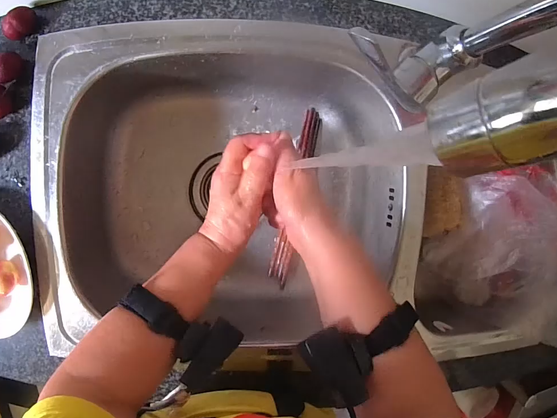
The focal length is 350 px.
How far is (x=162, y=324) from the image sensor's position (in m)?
0.276

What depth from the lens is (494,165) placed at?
1.461ft

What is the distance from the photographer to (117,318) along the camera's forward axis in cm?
26.7

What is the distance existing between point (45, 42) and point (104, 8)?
78mm

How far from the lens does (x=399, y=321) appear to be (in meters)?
0.277

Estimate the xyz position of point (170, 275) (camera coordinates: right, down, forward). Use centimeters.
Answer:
(-9.8, 6.0, 30.3)

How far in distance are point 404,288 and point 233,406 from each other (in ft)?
0.762

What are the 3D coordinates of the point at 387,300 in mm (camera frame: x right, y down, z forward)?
(96, 76, 287)

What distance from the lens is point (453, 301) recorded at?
0.506 metres

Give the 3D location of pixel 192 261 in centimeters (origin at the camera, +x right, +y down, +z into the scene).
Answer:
(-8.0, 4.8, 31.5)

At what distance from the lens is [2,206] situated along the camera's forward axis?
1.038ft

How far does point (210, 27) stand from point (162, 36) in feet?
0.168

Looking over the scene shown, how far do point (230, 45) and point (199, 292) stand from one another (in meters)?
0.248

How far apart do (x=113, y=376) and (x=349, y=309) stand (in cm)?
20.5

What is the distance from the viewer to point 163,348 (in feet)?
0.902

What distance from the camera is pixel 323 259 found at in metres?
0.301

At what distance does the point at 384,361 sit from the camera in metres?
0.266

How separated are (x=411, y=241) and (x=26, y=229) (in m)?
0.440
